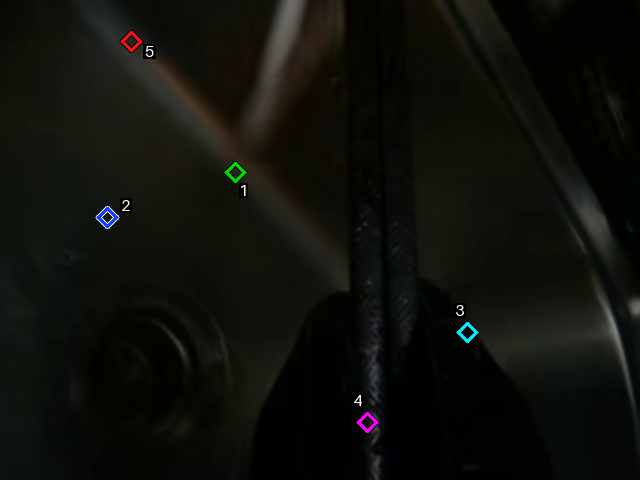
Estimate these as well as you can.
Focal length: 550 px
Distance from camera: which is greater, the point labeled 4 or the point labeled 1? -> the point labeled 1
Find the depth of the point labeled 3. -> 0.083 meters
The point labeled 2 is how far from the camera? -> 0.324 meters
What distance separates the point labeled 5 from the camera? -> 0.332 meters
